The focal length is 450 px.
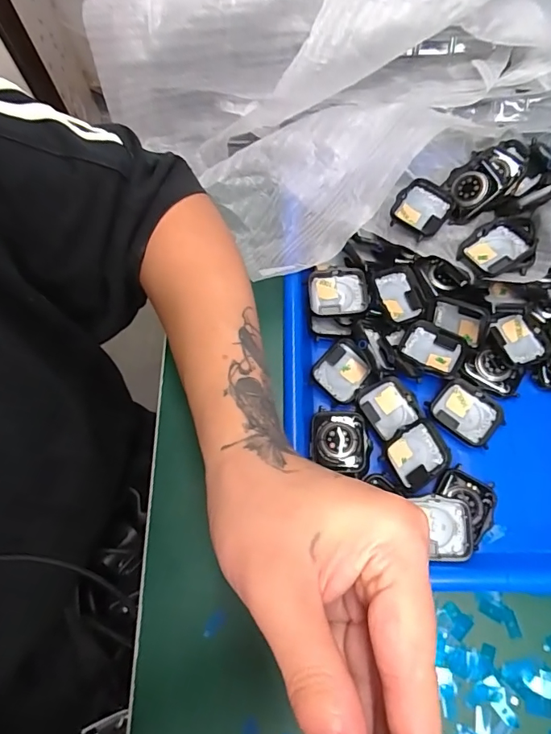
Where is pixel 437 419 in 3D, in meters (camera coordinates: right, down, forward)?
(0.112, 0.036, 0.314)

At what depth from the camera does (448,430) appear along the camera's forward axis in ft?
1.014

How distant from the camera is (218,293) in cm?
26.4

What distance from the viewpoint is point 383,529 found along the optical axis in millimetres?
153

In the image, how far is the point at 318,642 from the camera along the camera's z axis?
14.5cm

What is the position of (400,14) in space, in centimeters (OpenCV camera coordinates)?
(8.4, -23.7, 30.4)

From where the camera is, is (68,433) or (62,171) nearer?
(62,171)

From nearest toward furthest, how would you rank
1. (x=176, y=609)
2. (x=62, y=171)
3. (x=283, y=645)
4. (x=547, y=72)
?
(x=283, y=645)
(x=62, y=171)
(x=176, y=609)
(x=547, y=72)

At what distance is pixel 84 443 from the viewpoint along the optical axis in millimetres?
315

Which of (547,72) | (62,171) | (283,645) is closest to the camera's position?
(283,645)

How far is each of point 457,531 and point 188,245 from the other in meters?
0.243

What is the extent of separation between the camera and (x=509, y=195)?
339 mm

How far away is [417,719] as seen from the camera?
0.129 meters

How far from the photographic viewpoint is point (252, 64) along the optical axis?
0.342 m

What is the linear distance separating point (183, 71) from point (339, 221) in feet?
0.546

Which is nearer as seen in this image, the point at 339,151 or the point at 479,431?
the point at 479,431

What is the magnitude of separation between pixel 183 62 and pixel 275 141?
0.282ft

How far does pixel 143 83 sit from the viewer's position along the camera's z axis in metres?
0.337

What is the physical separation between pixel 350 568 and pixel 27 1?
58.45 inches

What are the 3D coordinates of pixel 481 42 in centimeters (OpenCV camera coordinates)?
(14.8, -23.3, 32.5)

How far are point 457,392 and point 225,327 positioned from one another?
18.0cm

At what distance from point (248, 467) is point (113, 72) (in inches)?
12.09

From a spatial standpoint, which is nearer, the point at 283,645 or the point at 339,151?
the point at 283,645
